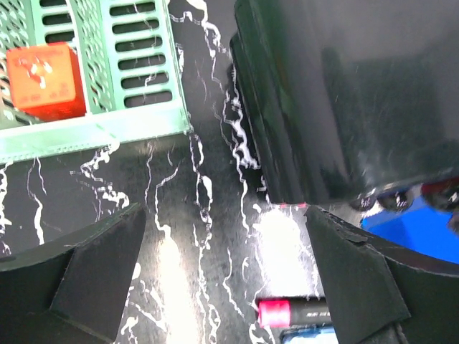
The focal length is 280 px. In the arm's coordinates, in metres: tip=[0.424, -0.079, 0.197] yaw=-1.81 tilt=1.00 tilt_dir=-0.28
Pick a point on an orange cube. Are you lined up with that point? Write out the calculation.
Orange cube: pixel (44, 72)
Going straight down, the gripper lands at: (218, 210)
Offset right in the image ~ -0.173 m
Offset up in the image ~ 0.132 m
Image right, in the arm's axes = (cos(yaw), sin(yaw)) = (cos(-1.81), sin(-1.81)) = (-0.237, -0.972)
Image up, in the arm's axes = (-sin(yaw), cos(yaw)) = (0.972, -0.237)
Move = offset right * image right + offset up * image up = -0.173 * (-0.237, -0.972) + 0.132 * (0.972, -0.237) = (0.169, 0.137) m
New position = tip + move = (0.424, -0.079) + (0.169, 0.137) = (0.593, 0.058) m
Distance to move = sqrt(0.169**2 + 0.137**2) = 0.218 m
Lined up (within 0.02 m)? 0.218 >= 0.02, so no
